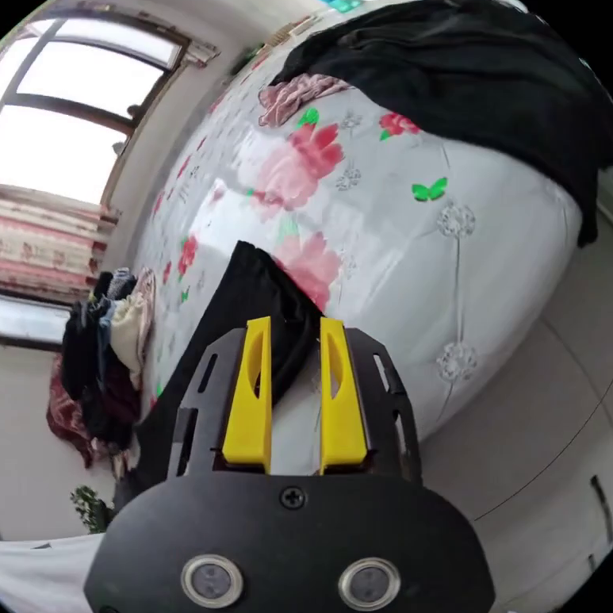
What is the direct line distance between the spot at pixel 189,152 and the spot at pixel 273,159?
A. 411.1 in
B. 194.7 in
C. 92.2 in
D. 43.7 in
D
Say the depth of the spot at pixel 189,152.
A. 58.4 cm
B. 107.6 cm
B
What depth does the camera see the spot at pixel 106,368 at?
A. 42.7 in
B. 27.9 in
B
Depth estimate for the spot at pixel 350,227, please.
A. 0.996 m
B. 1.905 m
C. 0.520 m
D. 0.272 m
D
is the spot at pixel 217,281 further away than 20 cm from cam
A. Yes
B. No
A
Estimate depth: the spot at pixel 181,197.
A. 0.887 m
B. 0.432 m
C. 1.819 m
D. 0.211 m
A
